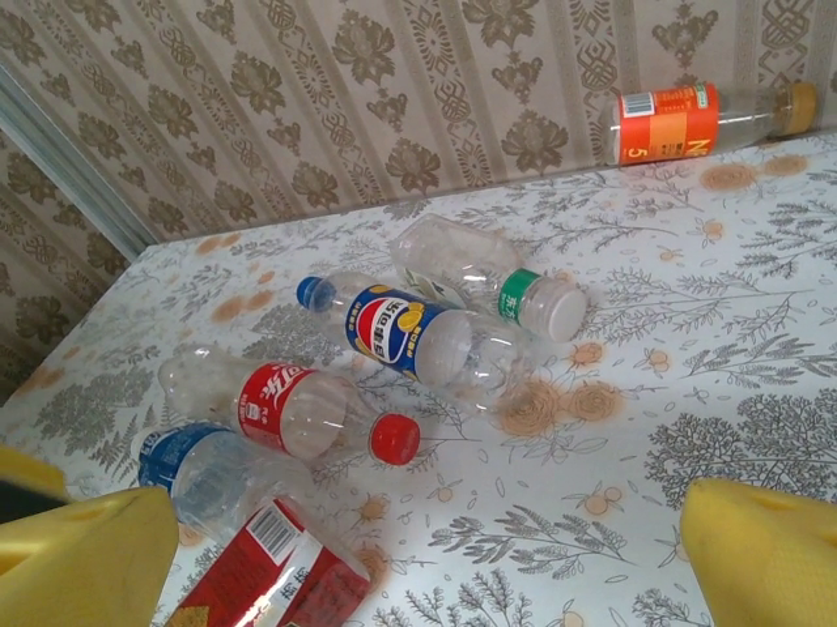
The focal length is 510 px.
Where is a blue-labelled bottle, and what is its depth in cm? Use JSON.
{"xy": [463, 353], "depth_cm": 31.3}
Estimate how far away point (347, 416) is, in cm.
34.0
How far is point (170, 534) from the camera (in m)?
0.093
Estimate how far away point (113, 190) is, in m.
0.761
